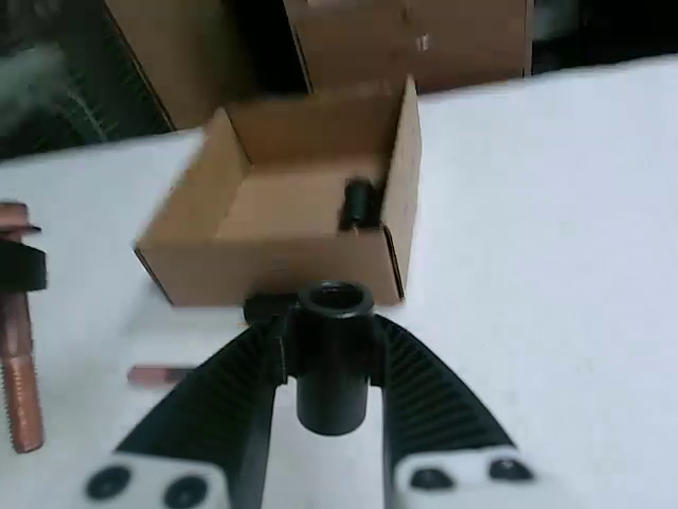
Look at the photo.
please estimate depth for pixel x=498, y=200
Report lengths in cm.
31

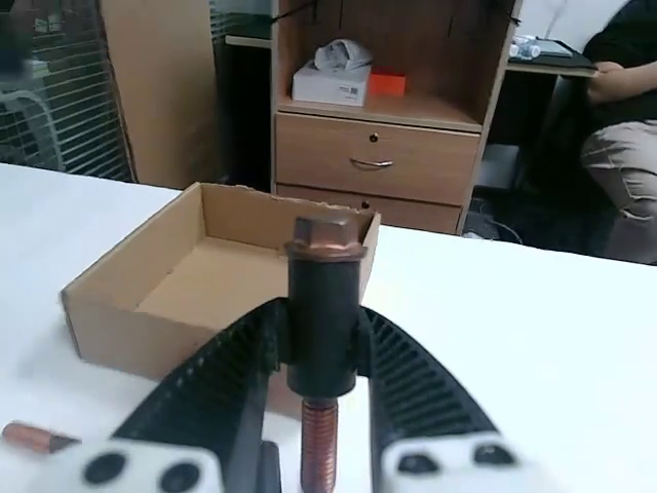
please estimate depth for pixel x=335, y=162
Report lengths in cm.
117

